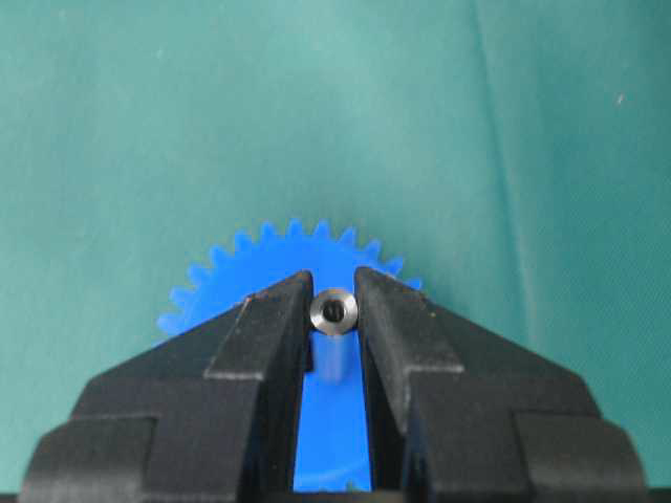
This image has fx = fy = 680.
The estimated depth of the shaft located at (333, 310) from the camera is 0.161 m.
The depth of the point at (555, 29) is 0.272 m.
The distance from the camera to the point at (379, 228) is 0.249 m.
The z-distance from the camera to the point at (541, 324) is 0.245 m.
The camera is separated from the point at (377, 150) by 0.256 m.
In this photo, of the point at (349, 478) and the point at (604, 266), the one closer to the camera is the point at (349, 478).
